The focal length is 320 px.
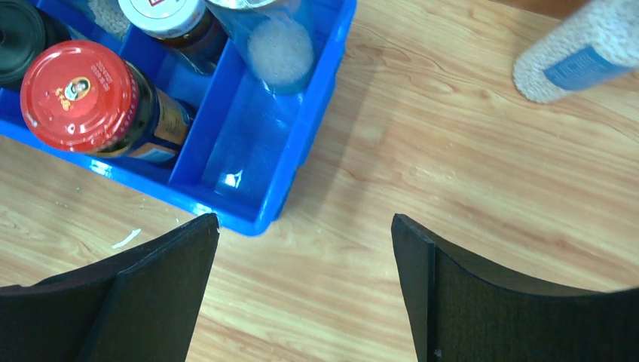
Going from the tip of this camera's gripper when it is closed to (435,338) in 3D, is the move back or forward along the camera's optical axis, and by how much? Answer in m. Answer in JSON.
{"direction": "back", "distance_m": 0.054}

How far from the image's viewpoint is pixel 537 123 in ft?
1.027

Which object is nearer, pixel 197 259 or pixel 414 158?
pixel 197 259

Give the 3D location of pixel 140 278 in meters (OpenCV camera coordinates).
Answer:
(-0.047, 0.027, 0.086)

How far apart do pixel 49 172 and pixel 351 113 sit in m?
0.315

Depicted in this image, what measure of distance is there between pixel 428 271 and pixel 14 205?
0.413 metres

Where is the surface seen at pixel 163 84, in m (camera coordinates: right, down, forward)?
(-0.154, -0.096, 0.325)

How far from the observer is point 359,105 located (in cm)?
32.1

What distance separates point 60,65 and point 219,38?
0.123 metres

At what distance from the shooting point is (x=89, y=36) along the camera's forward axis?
1.073ft

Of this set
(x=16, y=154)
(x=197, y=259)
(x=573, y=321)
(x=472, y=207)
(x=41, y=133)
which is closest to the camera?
(x=573, y=321)

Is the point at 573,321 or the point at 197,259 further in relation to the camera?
the point at 197,259

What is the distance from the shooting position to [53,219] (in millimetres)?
327

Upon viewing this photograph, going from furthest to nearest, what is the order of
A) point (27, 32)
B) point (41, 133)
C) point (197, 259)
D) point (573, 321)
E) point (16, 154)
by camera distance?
point (16, 154)
point (27, 32)
point (41, 133)
point (197, 259)
point (573, 321)

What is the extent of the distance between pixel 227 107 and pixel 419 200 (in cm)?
20.6

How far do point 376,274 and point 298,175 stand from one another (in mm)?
122

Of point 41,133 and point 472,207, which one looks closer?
point 41,133

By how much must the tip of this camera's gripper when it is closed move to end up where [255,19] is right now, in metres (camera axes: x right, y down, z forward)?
(-0.028, -0.108, 0.029)

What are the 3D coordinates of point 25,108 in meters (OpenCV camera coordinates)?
(-0.166, -0.041, 0.183)

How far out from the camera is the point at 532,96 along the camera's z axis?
0.999 ft

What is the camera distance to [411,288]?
0.394 feet

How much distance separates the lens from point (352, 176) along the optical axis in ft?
1.041

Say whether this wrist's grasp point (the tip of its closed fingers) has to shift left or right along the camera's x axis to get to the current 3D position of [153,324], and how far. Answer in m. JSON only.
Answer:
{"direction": "left", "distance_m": 0.041}

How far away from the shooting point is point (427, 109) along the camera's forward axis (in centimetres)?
31.8

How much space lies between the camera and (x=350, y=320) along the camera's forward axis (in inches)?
12.21

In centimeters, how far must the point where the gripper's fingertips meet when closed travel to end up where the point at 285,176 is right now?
9.0

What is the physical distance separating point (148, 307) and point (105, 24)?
29.5 cm
